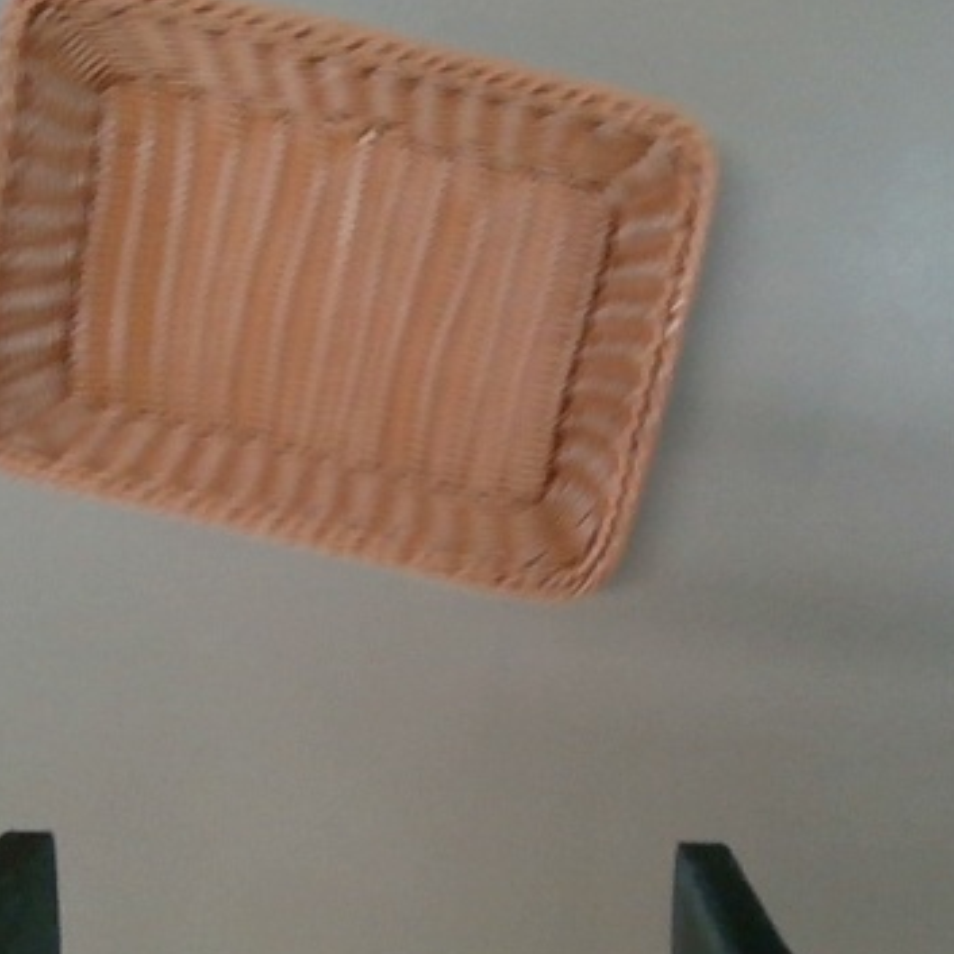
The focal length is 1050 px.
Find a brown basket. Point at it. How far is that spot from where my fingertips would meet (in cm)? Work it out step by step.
Where the fingertips would meet: at (367, 899), depth ≈ 16.4 cm
Brown basket: at (371, 55), depth ≈ 48.4 cm
Forward = object depth - fingertip depth = 48.4 - 16.4 = 32.0 cm
Right of the fingertips ≈ -1.8 cm
Down from the fingertips ≈ -27.0 cm
Straight-line distance = √(forward² + right² + down²) = √(32.0² + (-1.8)² + (-27.0)²) = 41.9 cm
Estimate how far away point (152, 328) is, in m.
0.57
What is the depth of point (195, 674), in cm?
60.9
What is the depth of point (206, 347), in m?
0.57
